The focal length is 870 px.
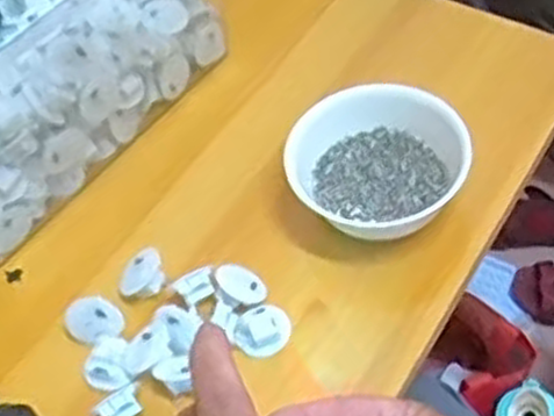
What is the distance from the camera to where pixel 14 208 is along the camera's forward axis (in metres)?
0.59

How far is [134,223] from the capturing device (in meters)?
0.62

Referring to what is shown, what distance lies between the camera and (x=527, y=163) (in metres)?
0.59

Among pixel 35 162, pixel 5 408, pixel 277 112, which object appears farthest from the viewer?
pixel 277 112

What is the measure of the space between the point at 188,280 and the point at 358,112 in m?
0.16

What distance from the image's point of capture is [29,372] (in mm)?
550

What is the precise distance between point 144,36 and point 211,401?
1.095ft

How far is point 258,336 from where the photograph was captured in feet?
1.72

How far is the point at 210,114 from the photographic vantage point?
2.191ft

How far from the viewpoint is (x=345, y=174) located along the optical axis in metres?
0.58

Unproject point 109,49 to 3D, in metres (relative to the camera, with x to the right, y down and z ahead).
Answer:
(-0.105, -0.103, 0.595)

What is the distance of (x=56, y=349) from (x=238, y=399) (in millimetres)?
229

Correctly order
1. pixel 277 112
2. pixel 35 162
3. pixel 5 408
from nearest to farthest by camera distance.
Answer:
pixel 5 408, pixel 35 162, pixel 277 112

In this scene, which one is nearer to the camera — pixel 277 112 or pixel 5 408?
pixel 5 408

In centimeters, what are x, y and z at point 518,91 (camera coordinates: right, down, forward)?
(18.1, -8.8, 63.5)

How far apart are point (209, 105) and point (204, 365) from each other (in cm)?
32.8

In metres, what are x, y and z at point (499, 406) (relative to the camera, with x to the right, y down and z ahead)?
(0.211, 0.188, 0.797)

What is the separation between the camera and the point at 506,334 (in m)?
0.80

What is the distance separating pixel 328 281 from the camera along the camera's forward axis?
21.77 inches

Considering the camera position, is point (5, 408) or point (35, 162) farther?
point (35, 162)

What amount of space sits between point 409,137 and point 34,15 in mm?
259

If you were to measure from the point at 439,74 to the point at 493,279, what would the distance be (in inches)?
18.87
